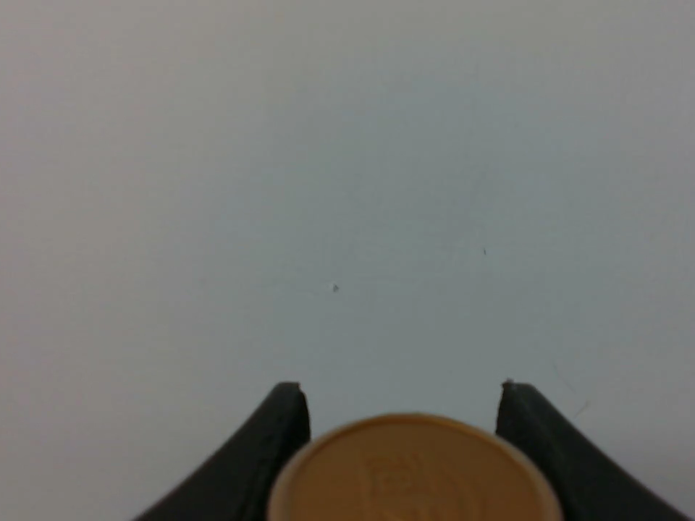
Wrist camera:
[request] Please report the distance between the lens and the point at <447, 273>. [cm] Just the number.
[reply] 26.7
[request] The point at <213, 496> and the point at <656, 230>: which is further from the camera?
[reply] point at <656, 230>
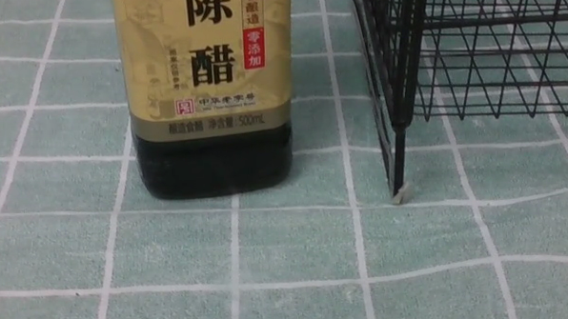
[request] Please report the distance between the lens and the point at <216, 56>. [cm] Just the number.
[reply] 32.6
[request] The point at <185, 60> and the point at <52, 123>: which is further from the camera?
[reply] point at <52, 123>
